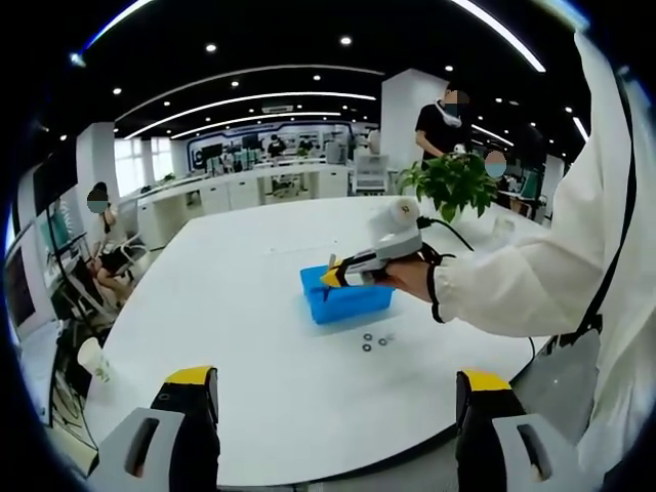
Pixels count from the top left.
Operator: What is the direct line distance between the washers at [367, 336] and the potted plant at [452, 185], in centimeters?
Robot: It's about 56.2 cm.
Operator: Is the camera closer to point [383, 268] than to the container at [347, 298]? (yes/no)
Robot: yes
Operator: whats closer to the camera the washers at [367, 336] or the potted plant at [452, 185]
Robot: It's the washers.
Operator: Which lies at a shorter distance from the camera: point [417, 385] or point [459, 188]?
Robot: It looks like point [417, 385] is nearer.
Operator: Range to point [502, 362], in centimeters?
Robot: Around 28.1 cm.
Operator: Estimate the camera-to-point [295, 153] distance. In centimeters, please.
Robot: It's roughly 504.3 cm from the lens.
